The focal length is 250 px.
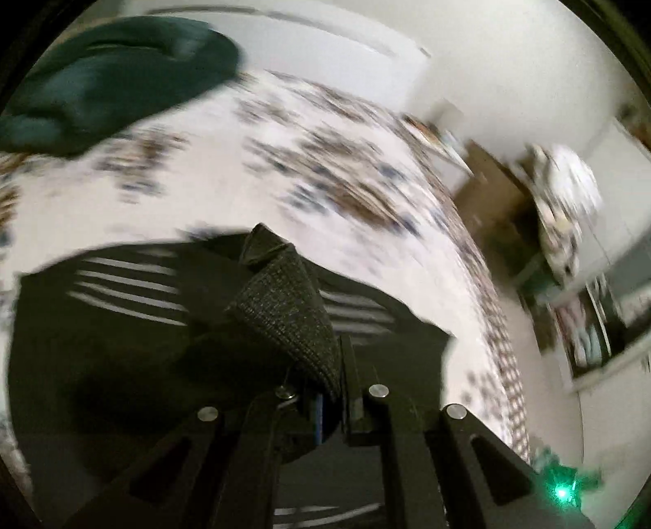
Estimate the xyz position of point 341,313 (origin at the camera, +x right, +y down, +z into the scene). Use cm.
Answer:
(1.9, 5.8, 29.1)

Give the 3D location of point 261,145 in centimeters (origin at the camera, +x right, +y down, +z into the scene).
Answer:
(-13.4, -25.0, 47.4)

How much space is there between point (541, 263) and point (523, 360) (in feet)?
2.14

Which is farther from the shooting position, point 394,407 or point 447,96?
point 447,96

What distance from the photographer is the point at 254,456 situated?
4.4cm

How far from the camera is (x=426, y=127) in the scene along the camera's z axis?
1.26m

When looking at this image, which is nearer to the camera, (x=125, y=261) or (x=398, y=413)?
(x=398, y=413)

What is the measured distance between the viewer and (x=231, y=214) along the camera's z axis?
34.0cm

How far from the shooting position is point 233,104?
56.0 centimetres

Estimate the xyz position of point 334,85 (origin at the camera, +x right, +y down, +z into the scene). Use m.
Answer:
(0.038, -0.910, 1.042)

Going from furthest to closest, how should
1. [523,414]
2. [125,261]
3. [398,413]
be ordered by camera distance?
[523,414] > [125,261] > [398,413]

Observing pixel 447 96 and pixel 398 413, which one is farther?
pixel 447 96

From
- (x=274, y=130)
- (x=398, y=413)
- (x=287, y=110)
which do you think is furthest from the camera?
(x=287, y=110)

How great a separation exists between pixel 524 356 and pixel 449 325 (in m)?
1.51

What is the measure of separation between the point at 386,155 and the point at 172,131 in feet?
1.91

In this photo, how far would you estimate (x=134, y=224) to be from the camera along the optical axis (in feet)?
0.88

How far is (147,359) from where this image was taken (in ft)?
0.60

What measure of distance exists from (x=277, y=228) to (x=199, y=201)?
129mm

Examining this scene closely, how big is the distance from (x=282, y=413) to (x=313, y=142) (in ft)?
1.97

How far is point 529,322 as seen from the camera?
1456mm

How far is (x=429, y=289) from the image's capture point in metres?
0.39

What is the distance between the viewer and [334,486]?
0.555ft

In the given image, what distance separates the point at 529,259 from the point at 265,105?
1801 mm
